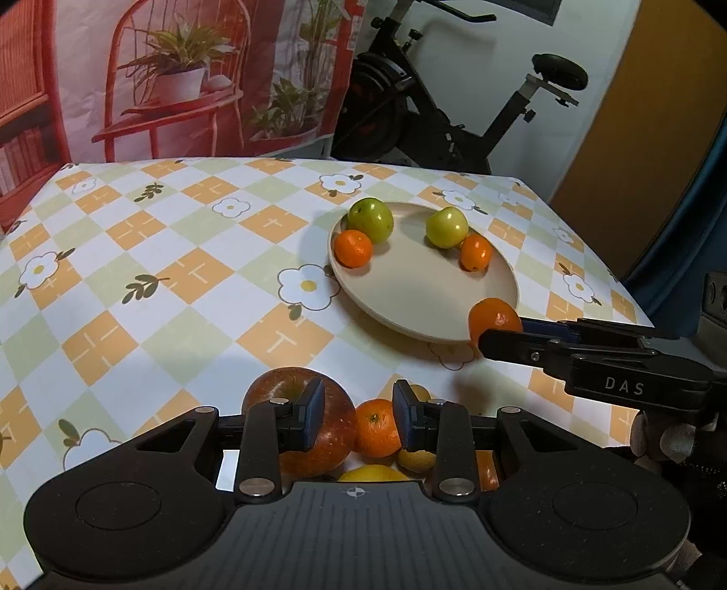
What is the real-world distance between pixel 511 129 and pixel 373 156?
629mm

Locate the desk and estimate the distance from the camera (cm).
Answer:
(136,271), 26.9 cm

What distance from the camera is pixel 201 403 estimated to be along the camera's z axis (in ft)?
0.687

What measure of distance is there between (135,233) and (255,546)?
0.359 metres

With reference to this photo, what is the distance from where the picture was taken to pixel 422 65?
1243 millimetres

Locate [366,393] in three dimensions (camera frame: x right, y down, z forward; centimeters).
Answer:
(0.8, 6.3, 24.3)

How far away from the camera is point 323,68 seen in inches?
38.42

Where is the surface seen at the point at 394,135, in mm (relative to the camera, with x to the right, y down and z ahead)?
(156, -700, 1263)

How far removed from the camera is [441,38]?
111.5 centimetres

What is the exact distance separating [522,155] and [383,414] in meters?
1.461

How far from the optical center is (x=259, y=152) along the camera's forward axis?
40.40 inches

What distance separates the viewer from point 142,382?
8.12 inches

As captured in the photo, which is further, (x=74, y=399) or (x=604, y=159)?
(x=604, y=159)

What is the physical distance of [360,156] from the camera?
139.7 centimetres

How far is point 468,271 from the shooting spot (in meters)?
0.357

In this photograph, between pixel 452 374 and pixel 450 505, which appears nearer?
pixel 450 505

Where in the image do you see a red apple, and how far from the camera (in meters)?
[336, 426], 0.168 meters

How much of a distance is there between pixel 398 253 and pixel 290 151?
991mm

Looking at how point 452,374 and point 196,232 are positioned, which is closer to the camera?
point 452,374
